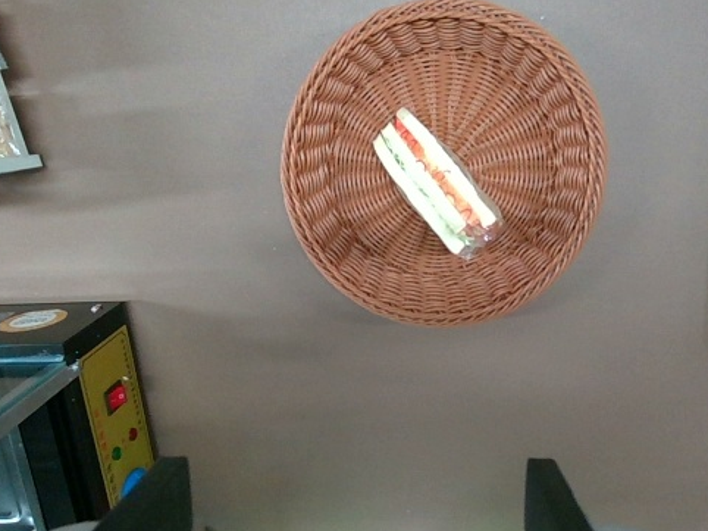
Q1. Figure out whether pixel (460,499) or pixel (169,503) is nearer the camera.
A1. Pixel (169,503)

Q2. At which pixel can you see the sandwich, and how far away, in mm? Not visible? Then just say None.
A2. (434,181), 479mm

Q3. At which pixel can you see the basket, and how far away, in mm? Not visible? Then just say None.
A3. (344,233), 577mm

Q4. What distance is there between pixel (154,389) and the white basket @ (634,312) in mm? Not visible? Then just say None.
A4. None

